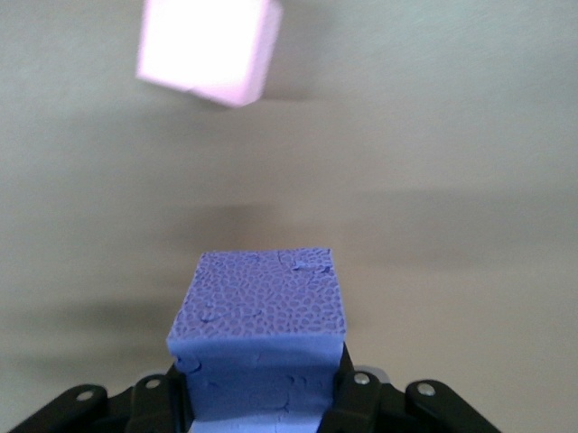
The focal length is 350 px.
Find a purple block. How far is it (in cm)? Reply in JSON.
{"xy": [256, 340], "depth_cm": 11.2}
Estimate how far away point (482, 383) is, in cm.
34.1
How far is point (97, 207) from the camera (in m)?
0.30
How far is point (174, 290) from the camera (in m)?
0.33
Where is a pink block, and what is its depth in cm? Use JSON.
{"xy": [208, 49], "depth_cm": 18.5}
